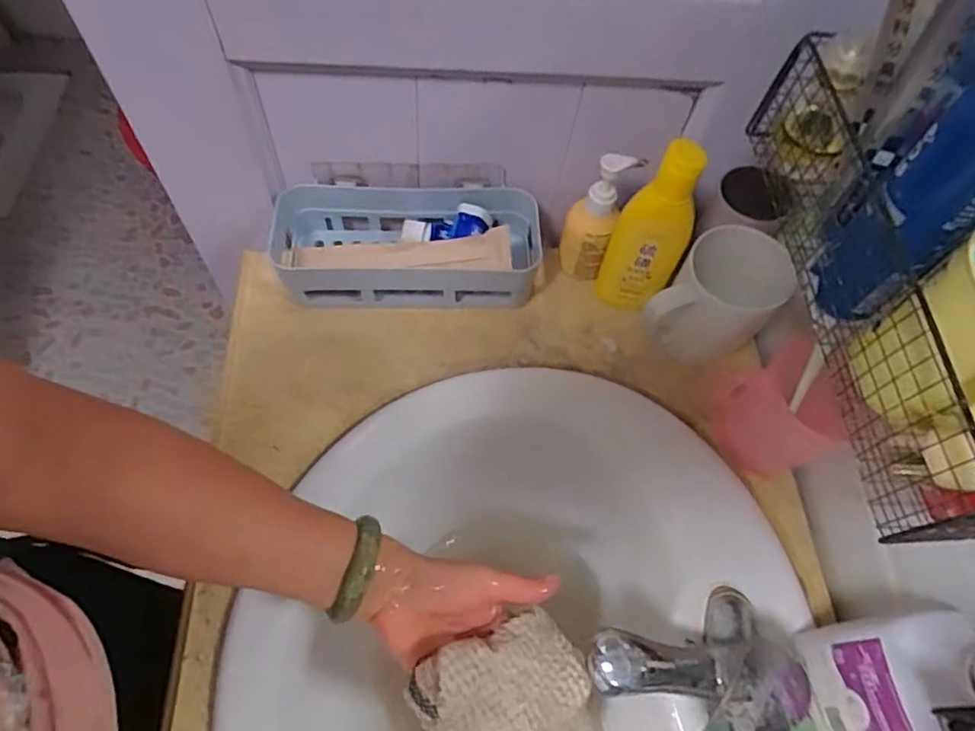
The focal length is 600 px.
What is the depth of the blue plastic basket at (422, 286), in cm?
58.3
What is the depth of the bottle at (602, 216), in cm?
56.9
